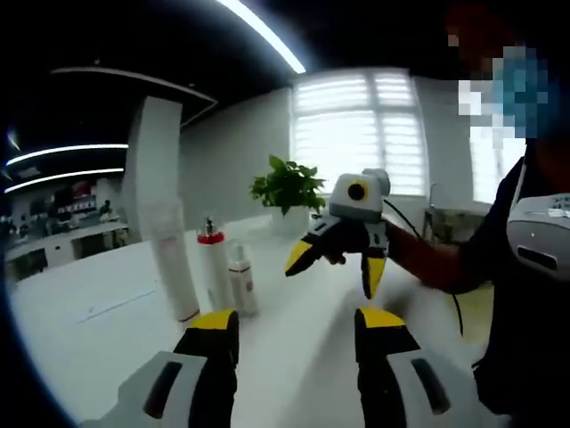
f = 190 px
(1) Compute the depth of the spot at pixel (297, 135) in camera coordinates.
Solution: 93.8 inches
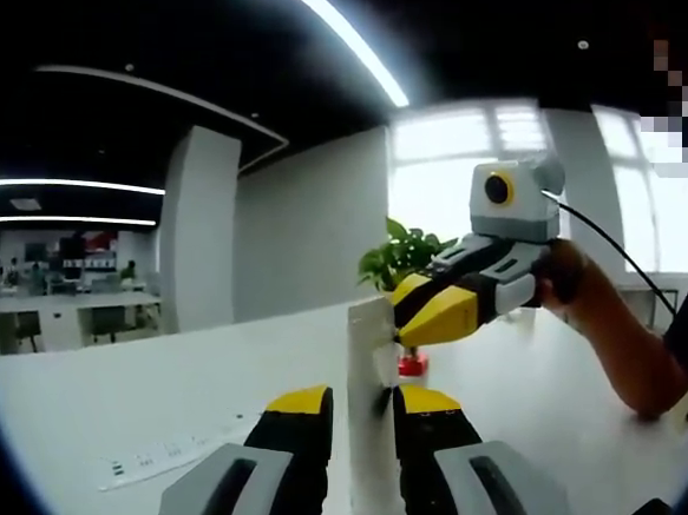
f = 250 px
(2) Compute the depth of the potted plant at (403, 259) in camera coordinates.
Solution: 31.4 inches
